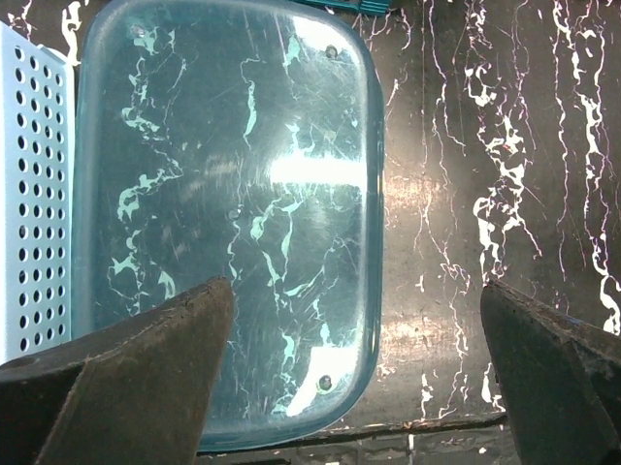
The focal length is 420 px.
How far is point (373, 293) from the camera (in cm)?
39.1
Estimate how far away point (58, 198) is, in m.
0.32
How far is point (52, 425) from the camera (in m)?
0.06
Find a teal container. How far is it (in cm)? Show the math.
Pixel: (231, 116)
Opposite edges: (73, 225), (381, 225)
Size in pixels = 381 - 73 = 308 px
Real size ≈ 25.6 cm
Distance = focal length × real size / size in pixels = 420 × 25.6 / 308 = 34.9 cm
